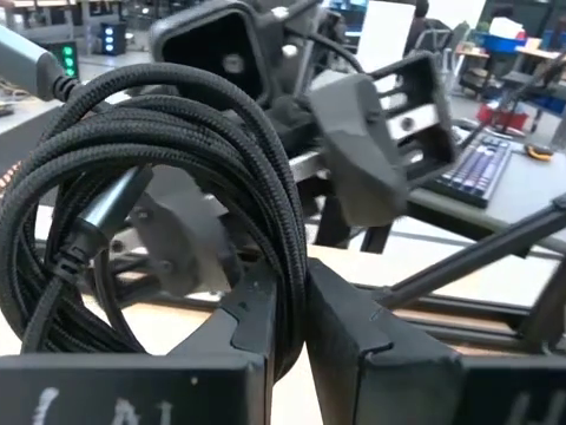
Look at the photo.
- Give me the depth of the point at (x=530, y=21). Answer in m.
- I'd estimate 4.761 meters.
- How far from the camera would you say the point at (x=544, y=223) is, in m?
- Around 0.402 meters.
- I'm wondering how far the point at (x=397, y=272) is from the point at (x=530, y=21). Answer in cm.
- It comes to 550.2 centimeters.
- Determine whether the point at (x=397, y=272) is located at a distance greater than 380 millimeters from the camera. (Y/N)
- Y
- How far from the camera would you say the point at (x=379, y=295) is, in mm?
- I'd estimate 454 millimeters.
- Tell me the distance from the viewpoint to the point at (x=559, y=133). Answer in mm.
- 4046 millimeters, roughly.
